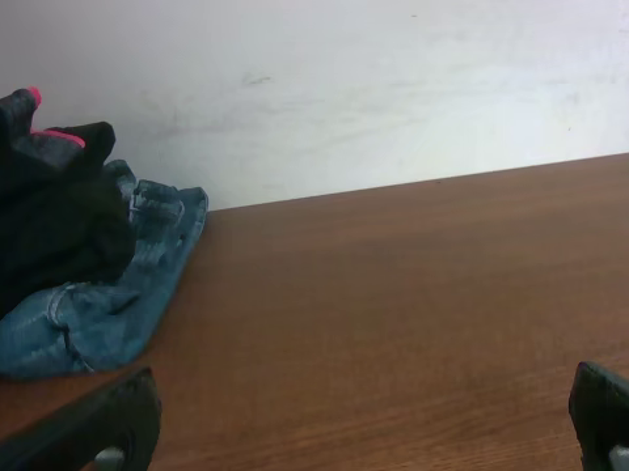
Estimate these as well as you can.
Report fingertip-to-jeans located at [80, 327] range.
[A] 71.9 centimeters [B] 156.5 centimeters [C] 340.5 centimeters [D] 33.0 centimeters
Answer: [D]
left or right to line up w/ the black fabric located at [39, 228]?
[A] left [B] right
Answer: [A]
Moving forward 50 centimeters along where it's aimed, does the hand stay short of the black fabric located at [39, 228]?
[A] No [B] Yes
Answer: [A]
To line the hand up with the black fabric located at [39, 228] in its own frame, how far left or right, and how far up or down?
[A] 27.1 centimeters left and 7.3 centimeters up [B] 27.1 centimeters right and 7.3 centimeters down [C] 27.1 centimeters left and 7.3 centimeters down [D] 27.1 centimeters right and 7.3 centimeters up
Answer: [C]
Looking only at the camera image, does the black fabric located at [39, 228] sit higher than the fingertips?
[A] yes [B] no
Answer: [A]
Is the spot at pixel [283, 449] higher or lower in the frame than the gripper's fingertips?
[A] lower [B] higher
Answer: [A]
